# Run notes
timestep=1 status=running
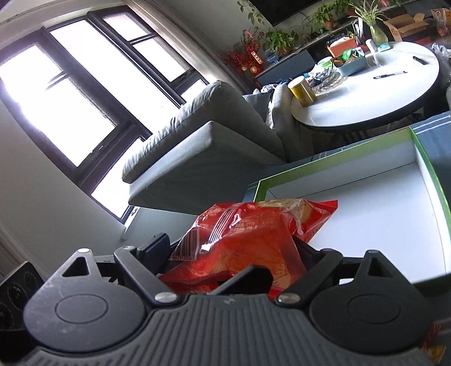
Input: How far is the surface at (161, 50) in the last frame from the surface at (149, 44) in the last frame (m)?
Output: The surface at (161, 50) in the last frame and the surface at (149, 44) in the last frame are 0.15 meters apart.
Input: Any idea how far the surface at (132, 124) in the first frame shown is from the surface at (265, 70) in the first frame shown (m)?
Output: The distance from the surface at (132, 124) in the first frame shown to the surface at (265, 70) in the first frame shown is 1.45 meters.
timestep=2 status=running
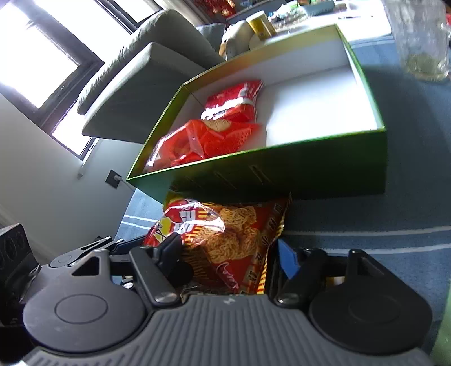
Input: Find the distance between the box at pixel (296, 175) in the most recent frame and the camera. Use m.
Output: Measured from the camera, the box at pixel (296, 175) in the most recent frame is 0.14 meters away.
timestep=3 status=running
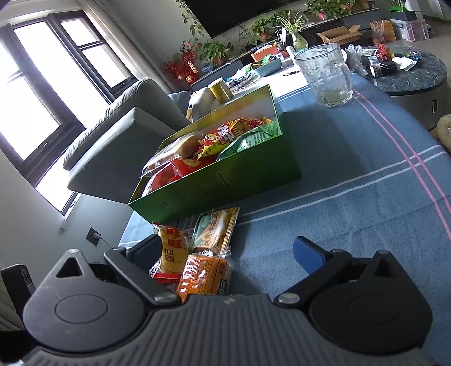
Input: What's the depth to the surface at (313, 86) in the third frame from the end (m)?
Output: Seen from the camera, the surface at (313, 86) in the third frame from the end lies at a depth of 0.81 meters.
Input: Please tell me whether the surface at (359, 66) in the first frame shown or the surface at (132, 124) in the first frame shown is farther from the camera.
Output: Of the surface at (359, 66) in the first frame shown and the surface at (132, 124) in the first frame shown, the more distant from the viewpoint is the surface at (132, 124) in the first frame shown.
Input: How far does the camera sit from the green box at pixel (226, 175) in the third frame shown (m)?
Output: The green box at pixel (226, 175) in the third frame shown lies at roughly 0.25 meters from the camera.
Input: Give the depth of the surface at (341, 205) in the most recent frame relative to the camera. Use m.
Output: From the lens, the surface at (341, 205) in the most recent frame is about 0.19 meters away.
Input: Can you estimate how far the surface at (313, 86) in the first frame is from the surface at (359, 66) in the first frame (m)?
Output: The straight-line distance between the surface at (359, 66) in the first frame and the surface at (313, 86) in the first frame is 0.24 meters.
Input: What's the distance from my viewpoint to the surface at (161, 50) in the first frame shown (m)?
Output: The surface at (161, 50) in the first frame shown has a depth from the camera of 1.78 meters.
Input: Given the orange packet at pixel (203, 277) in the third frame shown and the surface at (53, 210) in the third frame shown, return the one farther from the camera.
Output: Looking at the orange packet at pixel (203, 277) in the third frame shown and the surface at (53, 210) in the third frame shown, the one further back is the surface at (53, 210) in the third frame shown.
